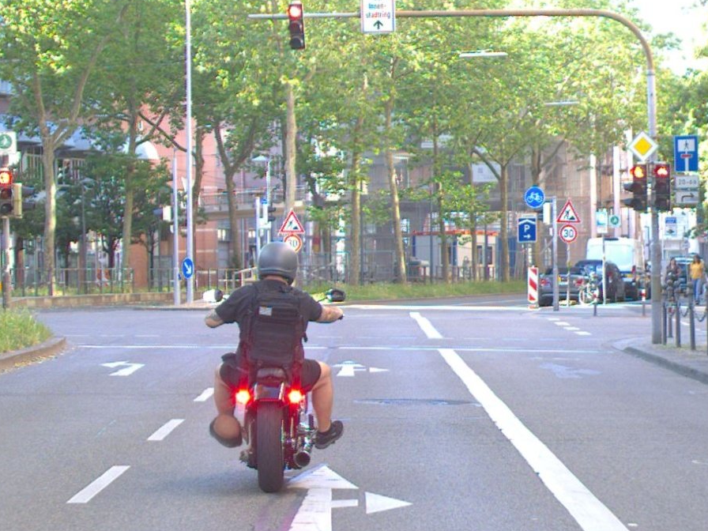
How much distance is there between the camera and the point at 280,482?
54.8 ft

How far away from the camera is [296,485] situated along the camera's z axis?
16836mm

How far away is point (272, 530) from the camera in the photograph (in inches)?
616

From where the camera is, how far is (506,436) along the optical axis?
24545 mm

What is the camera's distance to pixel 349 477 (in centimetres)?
1954

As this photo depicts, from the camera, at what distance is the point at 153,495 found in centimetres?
1801

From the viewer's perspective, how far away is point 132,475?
64.1 ft
